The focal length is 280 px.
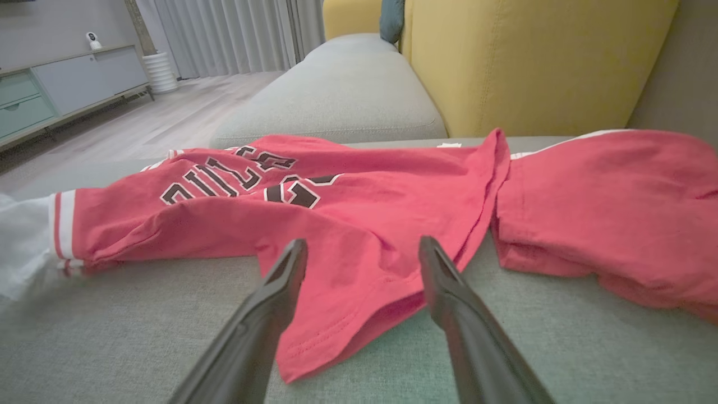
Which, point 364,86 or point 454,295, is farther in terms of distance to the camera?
point 364,86

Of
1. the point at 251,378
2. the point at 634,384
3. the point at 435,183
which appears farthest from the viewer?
the point at 435,183

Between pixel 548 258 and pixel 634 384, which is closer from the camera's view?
pixel 634 384

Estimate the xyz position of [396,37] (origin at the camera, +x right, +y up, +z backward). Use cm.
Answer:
(22.1, 112.2, -164.1)

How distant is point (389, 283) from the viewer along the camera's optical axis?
171mm

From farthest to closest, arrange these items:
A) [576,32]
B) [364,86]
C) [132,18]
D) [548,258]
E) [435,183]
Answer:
[132,18] → [364,86] → [576,32] → [435,183] → [548,258]

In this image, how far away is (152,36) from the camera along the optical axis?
2932mm

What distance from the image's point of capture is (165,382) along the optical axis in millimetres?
162

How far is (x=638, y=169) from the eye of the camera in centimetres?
20.7

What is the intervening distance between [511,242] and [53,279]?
1.244ft

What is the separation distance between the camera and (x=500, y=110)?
0.499 m

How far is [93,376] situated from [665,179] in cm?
42.3

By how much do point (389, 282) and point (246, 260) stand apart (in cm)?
12.2

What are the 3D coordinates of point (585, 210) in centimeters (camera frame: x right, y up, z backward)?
(15.4, 1.0, -18.5)

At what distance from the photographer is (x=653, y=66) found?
442 mm

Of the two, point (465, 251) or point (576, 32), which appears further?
point (576, 32)

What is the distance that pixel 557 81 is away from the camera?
0.456 meters

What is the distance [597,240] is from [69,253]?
0.366 meters

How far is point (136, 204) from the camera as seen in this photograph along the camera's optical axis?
0.242 m

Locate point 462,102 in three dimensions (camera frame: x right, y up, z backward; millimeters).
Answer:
(208, 247, -554)

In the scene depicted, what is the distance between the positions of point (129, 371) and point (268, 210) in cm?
13.4

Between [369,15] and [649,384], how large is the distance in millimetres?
2907

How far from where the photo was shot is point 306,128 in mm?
603
